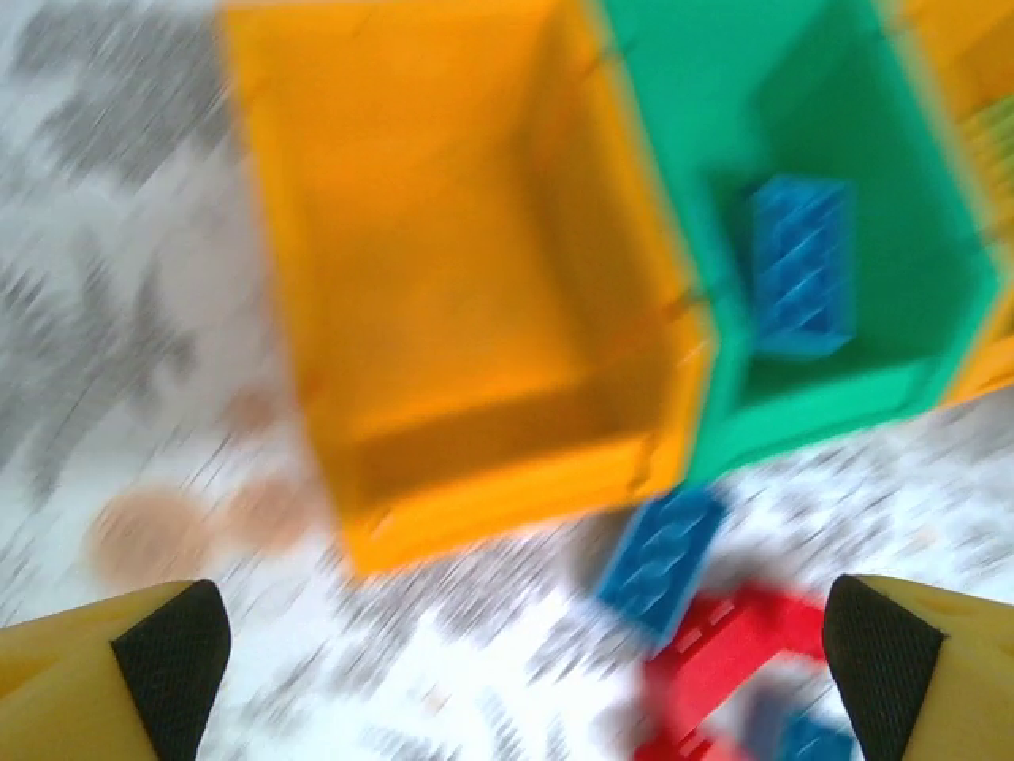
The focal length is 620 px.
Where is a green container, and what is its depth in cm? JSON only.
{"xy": [754, 91], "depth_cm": 29.7}
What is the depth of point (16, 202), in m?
0.23
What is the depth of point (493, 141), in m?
0.28
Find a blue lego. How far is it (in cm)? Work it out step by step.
Pixel: (650, 582)
Opposite edges: (630, 621), (696, 489)
Span in pixels = √((696 - 630)² + (621 - 489)²) = 148 px
Physical span ≈ 5.5 cm
Depth = focal length · physical span / span in pixels = 620 · 5.5 / 148 = 23.0 cm
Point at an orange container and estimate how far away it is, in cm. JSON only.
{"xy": [498, 321], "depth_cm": 25.8}
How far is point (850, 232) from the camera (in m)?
0.26
